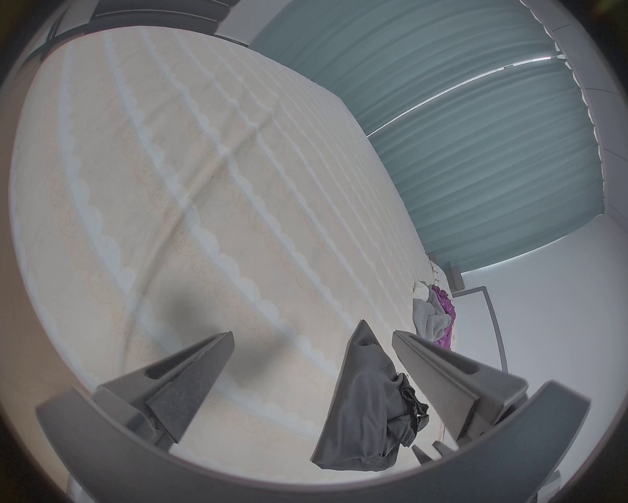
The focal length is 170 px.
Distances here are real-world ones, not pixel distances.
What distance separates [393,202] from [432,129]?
0.914 metres

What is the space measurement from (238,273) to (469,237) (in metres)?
2.004

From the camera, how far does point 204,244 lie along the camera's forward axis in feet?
0.443

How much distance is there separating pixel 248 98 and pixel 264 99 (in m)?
0.051

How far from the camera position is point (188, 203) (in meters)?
0.131

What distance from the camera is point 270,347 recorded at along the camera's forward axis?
15.1 cm

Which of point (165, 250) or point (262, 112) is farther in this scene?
point (262, 112)

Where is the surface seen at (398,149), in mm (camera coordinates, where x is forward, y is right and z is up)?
(1246, 711, 863)

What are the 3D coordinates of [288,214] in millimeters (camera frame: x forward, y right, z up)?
(225, -33, 49)

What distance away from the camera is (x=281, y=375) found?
147 millimetres

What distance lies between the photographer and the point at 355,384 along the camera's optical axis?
7.74 inches

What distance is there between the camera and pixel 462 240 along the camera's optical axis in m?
1.400

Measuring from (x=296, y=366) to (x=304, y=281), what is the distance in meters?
0.099

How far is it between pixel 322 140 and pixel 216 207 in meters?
0.362

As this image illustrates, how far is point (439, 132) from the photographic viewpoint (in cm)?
101.2

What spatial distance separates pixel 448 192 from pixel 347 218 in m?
1.498

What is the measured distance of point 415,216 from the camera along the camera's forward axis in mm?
1505

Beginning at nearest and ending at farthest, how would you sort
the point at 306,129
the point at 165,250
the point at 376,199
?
1. the point at 165,250
2. the point at 306,129
3. the point at 376,199

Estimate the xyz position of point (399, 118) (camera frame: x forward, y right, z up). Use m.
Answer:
(1.095, 0.690, 1.072)

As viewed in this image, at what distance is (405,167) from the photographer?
1305 mm

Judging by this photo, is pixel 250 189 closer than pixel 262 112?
Yes

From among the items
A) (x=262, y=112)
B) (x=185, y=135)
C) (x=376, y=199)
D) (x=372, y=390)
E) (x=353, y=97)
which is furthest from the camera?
(x=353, y=97)

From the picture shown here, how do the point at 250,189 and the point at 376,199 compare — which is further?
the point at 376,199
